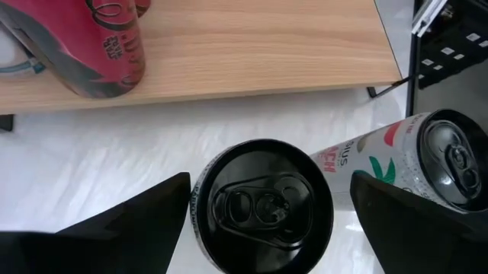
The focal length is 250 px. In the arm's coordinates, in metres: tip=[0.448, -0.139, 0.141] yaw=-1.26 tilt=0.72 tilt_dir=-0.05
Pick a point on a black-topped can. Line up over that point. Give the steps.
Black-topped can: at (261, 205)
Going straight down, the gripper lands at: (268, 182)
Error right in the image: about -0.009 m
Error up in the image: about -0.011 m
Image right, in the arm's axes = (cos(yaw), sin(yaw)) = (cos(-1.26), sin(-1.26)) = (0.306, -0.952)
Image up, in the arm's axes = (-sin(yaw), cos(yaw)) = (0.952, 0.306)
Move = error right * image right + error up * image up = -0.009 * (0.306, -0.952) + (-0.011) * (0.952, 0.306) = (-0.013, 0.005) m
Target = tip + move = (0.448, -0.139) + (-0.013, 0.005) = (0.435, -0.134) m
Length of the move = sqrt((-0.013)^2 + 0.005^2) = 0.014 m
Lined up to begin with (within 0.02 m)? 0.014 < 0.02, so yes
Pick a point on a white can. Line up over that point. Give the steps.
White can: at (415, 160)
Going straight down, the gripper lands at: (268, 182)
Error right in the image: about 0.073 m
Error up in the image: about 0.012 m
Image right, in the arm's axes = (cos(yaw), sin(yaw)) = (cos(-1.26), sin(-1.26)) = (0.306, -0.952)
Image up, in the arm's axes = (-sin(yaw), cos(yaw)) = (0.952, 0.306)
Move = error right * image right + error up * image up = 0.073 * (0.306, -0.952) + 0.012 * (0.952, 0.306) = (0.034, -0.066) m
Target = tip + move = (0.448, -0.139) + (0.034, -0.066) = (0.482, -0.205) m
Length of the move = sqrt(0.034^2 + (-0.066)^2) = 0.074 m
Lined up to begin with (within 0.02 m)? 0.074 >= 0.02, so no
